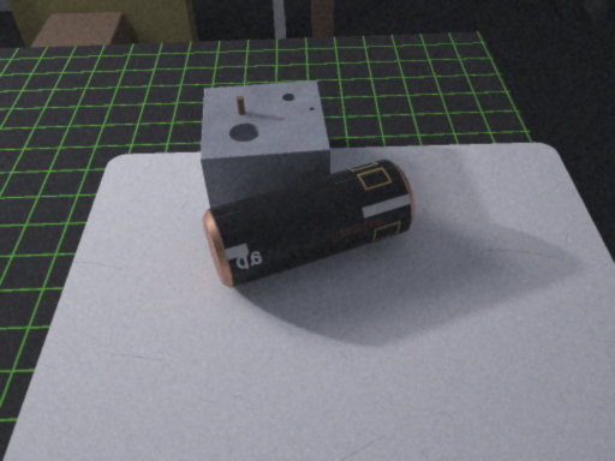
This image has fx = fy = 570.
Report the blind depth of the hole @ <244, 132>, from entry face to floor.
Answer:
about 9 mm
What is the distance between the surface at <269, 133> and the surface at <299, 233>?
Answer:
about 91 mm
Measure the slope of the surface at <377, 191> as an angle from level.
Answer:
about 30 degrees
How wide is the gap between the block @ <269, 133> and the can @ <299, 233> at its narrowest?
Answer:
about 8 mm
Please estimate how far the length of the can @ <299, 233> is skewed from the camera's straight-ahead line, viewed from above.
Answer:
about 69 degrees
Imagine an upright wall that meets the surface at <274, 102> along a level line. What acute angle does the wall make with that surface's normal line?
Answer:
about 0 degrees
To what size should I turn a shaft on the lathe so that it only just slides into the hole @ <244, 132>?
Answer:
about 22 mm
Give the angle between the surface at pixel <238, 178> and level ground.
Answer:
about 90 degrees
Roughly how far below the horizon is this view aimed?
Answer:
about 46 degrees
